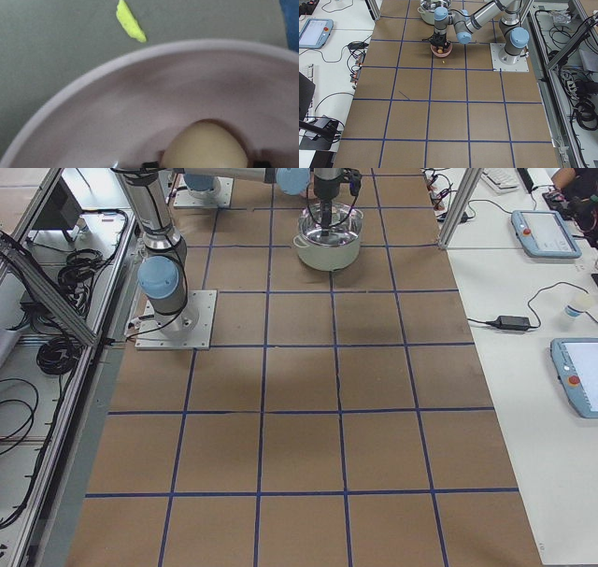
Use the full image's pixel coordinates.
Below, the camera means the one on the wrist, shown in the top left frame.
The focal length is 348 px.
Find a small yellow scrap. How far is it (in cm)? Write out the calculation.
Pixel: (131, 22)
Endpoints: (117, 4), (141, 42)
Span in pixels = sqrt((141 - 117)**2 + (42 - 4)**2) = 45 px
Actual span ~ 2.2 cm
Distance = focal length * actual span / span in pixels = 348 * 2.2 / 45 = 17.0 cm
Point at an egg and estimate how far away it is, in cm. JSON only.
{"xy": [205, 167], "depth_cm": 14.3}
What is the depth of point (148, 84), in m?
0.147
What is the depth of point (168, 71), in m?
0.143
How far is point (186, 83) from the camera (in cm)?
15.1
